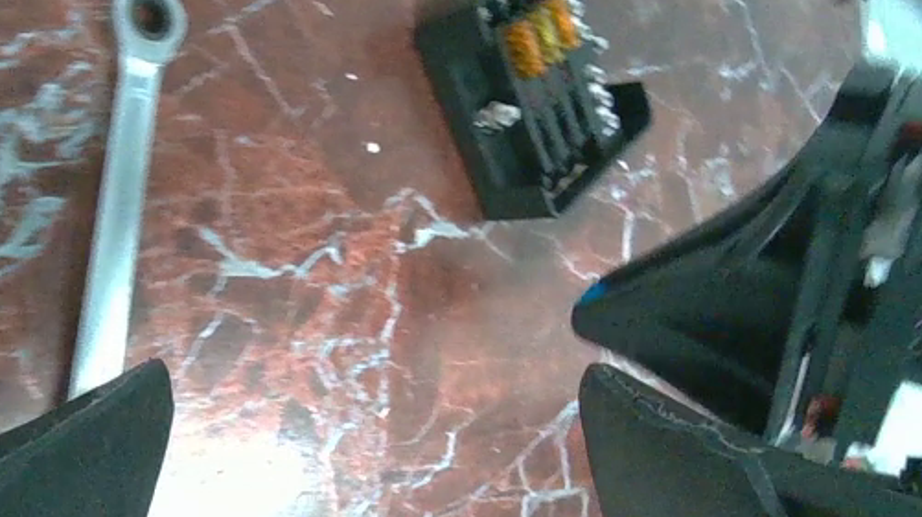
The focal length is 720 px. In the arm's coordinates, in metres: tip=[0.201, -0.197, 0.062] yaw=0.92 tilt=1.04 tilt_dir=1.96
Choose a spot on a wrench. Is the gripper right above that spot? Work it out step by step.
Wrench: at (148, 11)
Spot straight below the gripper: (190, 341)
Error right in the image ≈ -0.012 m
Error up in the image ≈ 0.089 m
Image right, in the arm's axes = (cos(yaw), sin(yaw)) = (cos(0.92), sin(0.92)) = (0.606, 0.796)
Image up, in the arm's axes = (-sin(yaw), cos(yaw)) = (-0.796, 0.606)
Move = error right × image right + error up × image up = -0.012 × (0.606, 0.796) + 0.089 × (-0.796, 0.606) = (-0.078, 0.044) m
Goal = tip + move = (0.201, -0.197) + (-0.078, 0.044) = (0.123, -0.153) m
Distance to move = √((-0.078)² + 0.044²) = 0.090 m
Lined up (within 0.02 m)? 0.090 ≥ 0.02, so no
